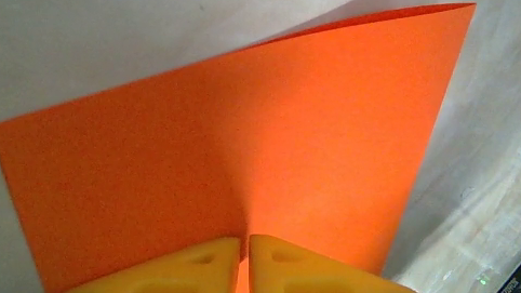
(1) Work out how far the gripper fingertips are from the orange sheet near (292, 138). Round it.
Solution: 1 in
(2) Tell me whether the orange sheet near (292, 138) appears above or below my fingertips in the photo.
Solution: above
